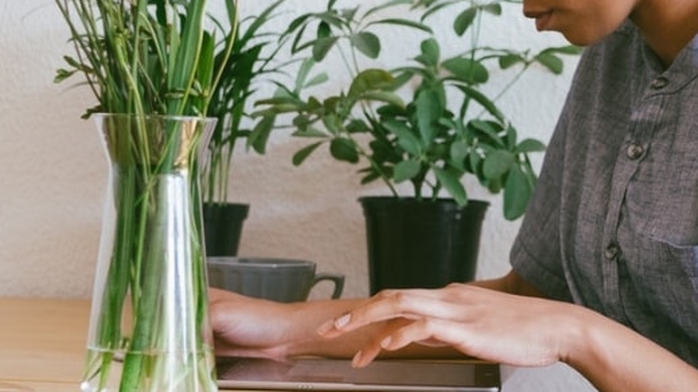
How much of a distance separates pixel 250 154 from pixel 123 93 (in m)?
1.04

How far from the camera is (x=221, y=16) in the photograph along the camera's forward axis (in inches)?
80.1

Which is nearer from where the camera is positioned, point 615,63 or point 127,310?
point 127,310

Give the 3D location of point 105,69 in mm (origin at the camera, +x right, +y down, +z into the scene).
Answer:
(-166, -86, 978)

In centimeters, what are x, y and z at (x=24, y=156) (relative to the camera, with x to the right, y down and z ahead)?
(-48, -6, 211)

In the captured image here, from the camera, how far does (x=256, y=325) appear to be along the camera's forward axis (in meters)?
1.37

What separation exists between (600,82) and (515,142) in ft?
1.11

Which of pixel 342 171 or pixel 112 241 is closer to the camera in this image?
pixel 112 241

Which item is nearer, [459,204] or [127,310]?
[127,310]

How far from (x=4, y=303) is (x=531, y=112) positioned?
0.76 metres

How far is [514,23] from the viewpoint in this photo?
1.95m

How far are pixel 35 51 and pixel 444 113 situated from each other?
2.26 feet

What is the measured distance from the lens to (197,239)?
38.8 inches

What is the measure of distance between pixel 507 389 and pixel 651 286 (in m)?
0.74

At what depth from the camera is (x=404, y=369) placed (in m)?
1.33

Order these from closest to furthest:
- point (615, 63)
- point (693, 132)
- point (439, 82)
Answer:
point (693, 132) → point (615, 63) → point (439, 82)

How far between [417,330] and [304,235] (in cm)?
99

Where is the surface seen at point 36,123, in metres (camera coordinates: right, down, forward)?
(-0.46, -0.11, 2.10)

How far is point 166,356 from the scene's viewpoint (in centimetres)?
97

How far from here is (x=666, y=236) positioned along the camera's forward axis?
121 cm

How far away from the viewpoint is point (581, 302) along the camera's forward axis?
1.44 metres

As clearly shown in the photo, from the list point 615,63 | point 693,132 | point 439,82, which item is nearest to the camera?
point 693,132

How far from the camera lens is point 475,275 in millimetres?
1826
